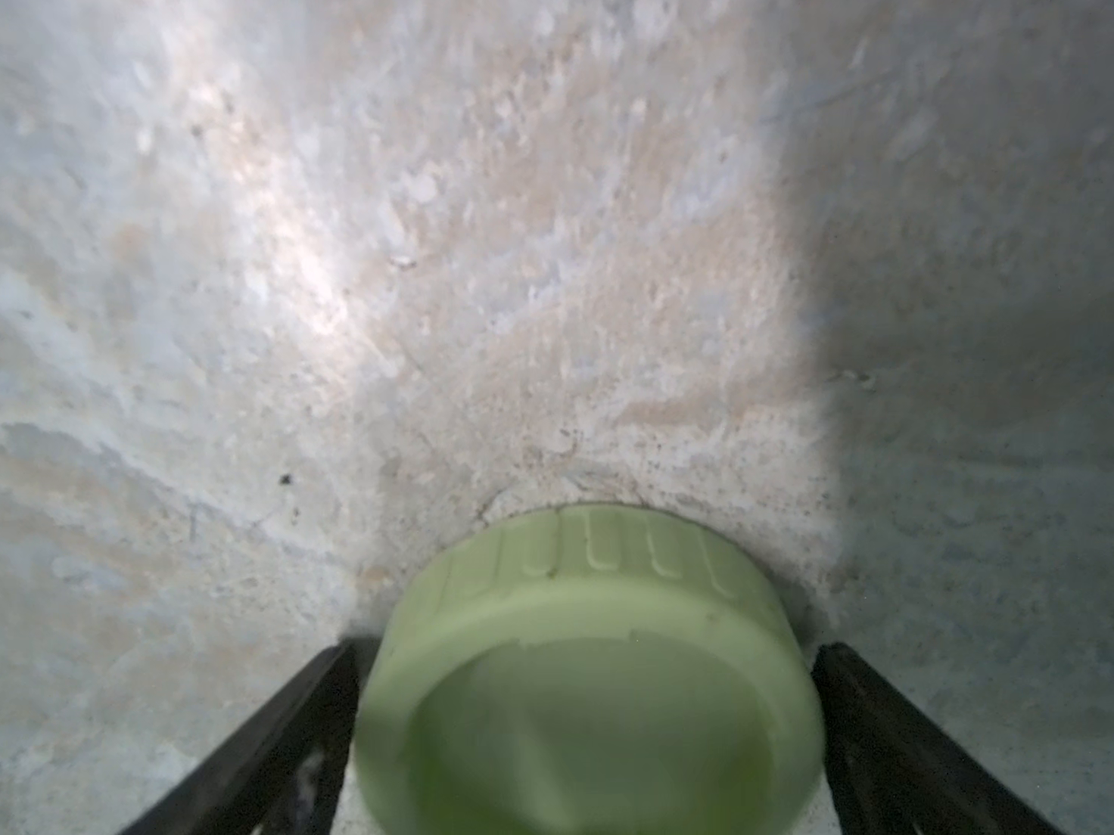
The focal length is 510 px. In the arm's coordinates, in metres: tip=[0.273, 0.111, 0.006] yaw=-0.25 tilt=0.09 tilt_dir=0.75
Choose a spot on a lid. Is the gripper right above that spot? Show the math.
Lid: pixel (589, 699)
Spot straight below the gripper: (578, 673)
Gap right in the image ≈ 0.001 m
Gap up in the image ≈ 0.003 m
Image right, in the arm's axes = (cos(yaw), sin(yaw)) = (cos(-0.25), sin(-0.25)) = (0.969, -0.247)
Image up, in the arm's axes = (-sin(yaw), cos(yaw)) = (0.247, 0.969)
Move = gap right · image right + gap up · image up = 0.001 · (0.969, -0.247) + 0.003 · (0.247, 0.969) = (0.002, 0.003) m
New position = tip + move = (0.273, 0.111) + (0.002, 0.003) = (0.275, 0.114) m
Length of the move = √(0.002² + 0.003²) = 0.004 m
Lined up (within 0.02 m)? 0.004 < 0.02, so yes
